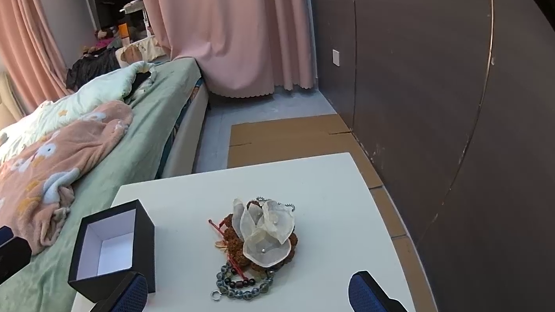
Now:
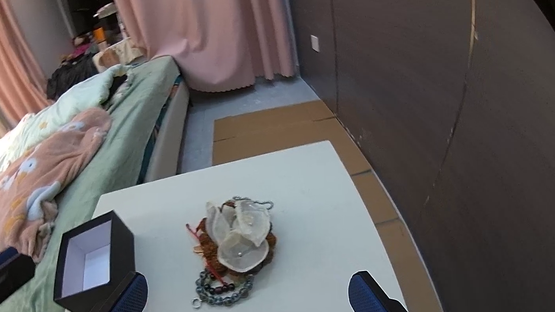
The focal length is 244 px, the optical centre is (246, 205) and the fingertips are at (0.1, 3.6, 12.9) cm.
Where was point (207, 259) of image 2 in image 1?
[231, 253]
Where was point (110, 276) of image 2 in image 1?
[132, 262]
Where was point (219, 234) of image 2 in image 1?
[245, 230]
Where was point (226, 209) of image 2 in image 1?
[252, 207]
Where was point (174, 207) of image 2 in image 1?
[197, 203]
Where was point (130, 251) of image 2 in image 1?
[150, 242]
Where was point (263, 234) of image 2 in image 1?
[287, 233]
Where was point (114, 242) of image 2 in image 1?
[137, 230]
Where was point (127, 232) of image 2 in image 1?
[148, 222]
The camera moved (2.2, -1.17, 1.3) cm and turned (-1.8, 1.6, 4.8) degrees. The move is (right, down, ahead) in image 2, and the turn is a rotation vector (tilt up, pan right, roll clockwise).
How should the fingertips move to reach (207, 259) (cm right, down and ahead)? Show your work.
Same point in image 1: (231, 253)
Lens distortion: small
Corrected for the turn = (231, 253) rotated by (1.8, -1.6, -4.8) degrees = (228, 247)
Parallax in x = 228 - 207 = 21 px
Pixels from centre = 228 - 246 = -18 px
Depth = (focal length * move right - pixels from centre * move ahead) / parallax = (244 * 2.2 - (-18) * 1.3) / 21 = (536.8 - (-23.4)) / 21 = 560.2 / 21 = 26.7 cm
Right of the camera: about -4.4 cm
Down from the camera: about 6.1 cm
Offset = (right, down, depth) - fingertips = (-4.4, 6.1, 26.7) - (0.1, 3.6, 12.9) = (-4.5, 2.5, 13.8) cm
Between the fingers? no
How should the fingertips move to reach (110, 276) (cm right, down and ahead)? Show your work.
Same point in image 1: (132, 262)
Lens distortion: too large to triangulate
Depth: about 23.4 cm
Right of the camera: about -15.3 cm
Down from the camera: about 7.9 cm
Offset = (right, down, depth) - fingertips = (-15.3, 7.9, 23.4) - (0.1, 3.6, 12.9) = (-15.4, 4.3, 10.5) cm
Between the fingers? no
